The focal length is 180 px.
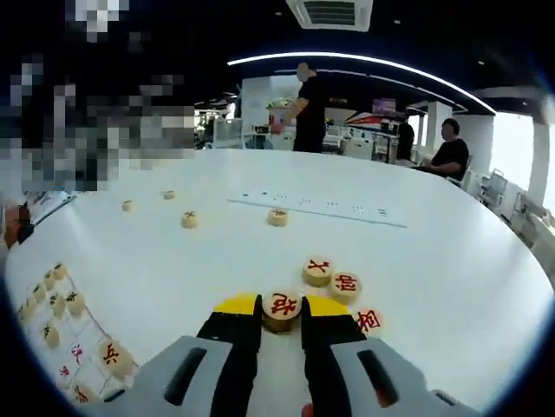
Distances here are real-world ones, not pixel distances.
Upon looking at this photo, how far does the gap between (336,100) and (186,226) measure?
5325 mm

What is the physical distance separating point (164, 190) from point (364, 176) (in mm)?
503

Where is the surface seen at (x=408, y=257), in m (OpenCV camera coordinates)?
(0.144, 0.053, 0.166)

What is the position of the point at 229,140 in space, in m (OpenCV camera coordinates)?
(-0.720, -0.995, 2.389)

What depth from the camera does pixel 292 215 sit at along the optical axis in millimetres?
256

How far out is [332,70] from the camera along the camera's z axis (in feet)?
12.247

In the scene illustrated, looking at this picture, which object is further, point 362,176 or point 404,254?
point 362,176

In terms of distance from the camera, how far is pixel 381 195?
1.106 feet

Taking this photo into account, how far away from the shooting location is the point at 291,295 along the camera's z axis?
0.112 meters

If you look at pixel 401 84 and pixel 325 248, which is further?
pixel 401 84

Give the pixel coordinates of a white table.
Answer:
[451,253]

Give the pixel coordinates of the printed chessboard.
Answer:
[61, 334]

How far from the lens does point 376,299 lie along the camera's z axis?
0.124 metres

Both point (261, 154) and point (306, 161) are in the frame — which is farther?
point (261, 154)

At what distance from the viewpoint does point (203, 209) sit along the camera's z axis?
0.874 ft

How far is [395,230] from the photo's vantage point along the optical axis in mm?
217

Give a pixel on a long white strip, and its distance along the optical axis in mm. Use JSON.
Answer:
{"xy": [312, 208], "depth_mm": 273}

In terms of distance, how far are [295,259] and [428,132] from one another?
6.078 m

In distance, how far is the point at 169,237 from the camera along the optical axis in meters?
0.196

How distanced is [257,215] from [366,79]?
5654 millimetres
